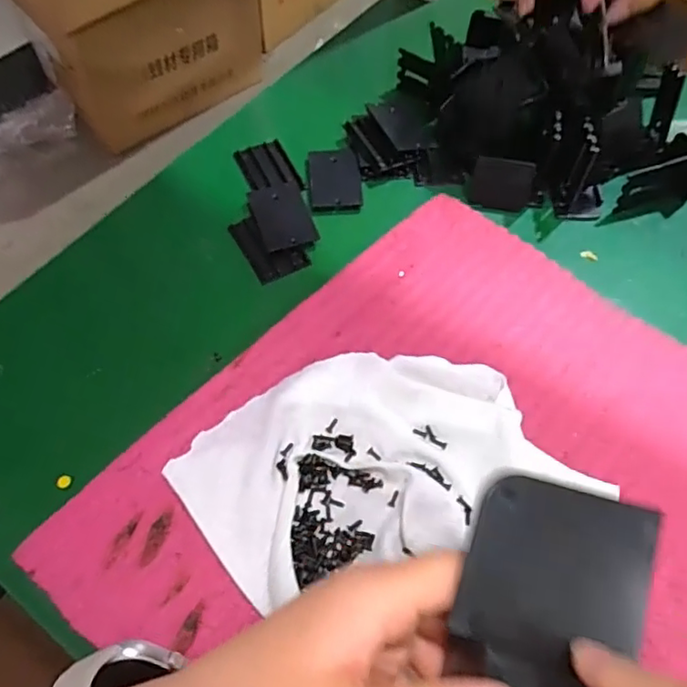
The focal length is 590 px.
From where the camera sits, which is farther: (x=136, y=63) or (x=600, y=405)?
(x=136, y=63)

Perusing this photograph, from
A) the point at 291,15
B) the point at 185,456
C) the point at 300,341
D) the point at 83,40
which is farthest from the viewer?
the point at 291,15

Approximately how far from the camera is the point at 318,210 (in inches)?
15.81

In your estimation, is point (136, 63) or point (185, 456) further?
point (136, 63)

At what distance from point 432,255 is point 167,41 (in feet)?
4.063

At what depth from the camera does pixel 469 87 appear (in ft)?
1.395

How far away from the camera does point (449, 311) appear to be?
363 millimetres

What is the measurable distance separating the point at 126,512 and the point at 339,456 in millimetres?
110

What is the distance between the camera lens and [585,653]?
19.8cm

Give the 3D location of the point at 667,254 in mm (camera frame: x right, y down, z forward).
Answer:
(218, -60, 400)

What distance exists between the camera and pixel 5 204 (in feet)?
4.774

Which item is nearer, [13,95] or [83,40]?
[83,40]

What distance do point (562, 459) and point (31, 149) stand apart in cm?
153.5

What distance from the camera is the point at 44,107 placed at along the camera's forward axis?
1.442m

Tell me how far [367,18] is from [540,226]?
26.3 centimetres

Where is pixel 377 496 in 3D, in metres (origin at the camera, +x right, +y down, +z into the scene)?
(0.017, 0.077, 0.299)

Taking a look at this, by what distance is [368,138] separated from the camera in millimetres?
429

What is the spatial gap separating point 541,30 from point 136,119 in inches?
49.16

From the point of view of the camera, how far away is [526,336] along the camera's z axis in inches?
13.95

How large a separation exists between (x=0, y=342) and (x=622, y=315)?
374 millimetres

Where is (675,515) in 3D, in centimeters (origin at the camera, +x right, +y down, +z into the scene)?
(16.8, 8.7, 30.1)

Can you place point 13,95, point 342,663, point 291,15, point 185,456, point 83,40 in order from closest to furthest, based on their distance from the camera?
point 342,663 < point 185,456 < point 83,40 < point 13,95 < point 291,15

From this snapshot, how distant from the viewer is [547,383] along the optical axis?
0.337 meters
